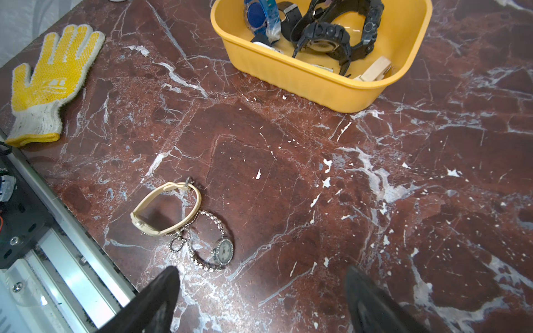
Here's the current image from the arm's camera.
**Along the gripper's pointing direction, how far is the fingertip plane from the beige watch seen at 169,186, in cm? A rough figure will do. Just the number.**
13

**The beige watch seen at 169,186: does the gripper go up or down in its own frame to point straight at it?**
down

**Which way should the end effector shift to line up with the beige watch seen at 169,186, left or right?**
left

